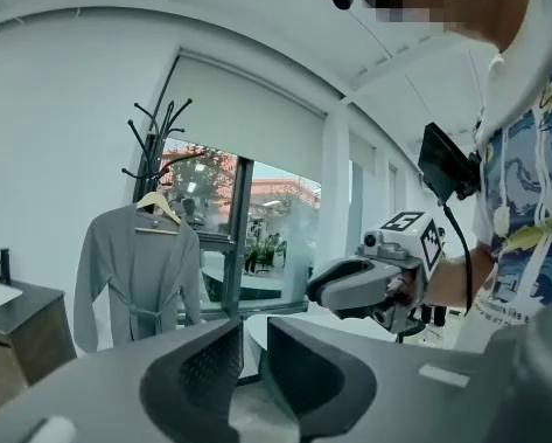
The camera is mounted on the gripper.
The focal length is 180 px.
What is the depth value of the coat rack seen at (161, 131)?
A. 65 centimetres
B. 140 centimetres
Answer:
A. 65 centimetres
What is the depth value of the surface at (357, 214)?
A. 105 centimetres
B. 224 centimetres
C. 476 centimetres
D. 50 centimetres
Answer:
B. 224 centimetres
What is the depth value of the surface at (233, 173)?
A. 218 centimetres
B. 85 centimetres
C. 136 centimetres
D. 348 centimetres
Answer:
C. 136 centimetres
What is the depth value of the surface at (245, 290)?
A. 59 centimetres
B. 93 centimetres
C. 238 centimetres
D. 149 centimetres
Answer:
D. 149 centimetres
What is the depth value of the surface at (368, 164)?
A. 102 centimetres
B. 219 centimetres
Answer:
B. 219 centimetres
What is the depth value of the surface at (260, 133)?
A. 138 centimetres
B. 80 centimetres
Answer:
A. 138 centimetres
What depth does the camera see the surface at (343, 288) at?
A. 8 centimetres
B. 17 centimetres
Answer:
B. 17 centimetres
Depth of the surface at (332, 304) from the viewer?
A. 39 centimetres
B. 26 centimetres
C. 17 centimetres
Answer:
C. 17 centimetres
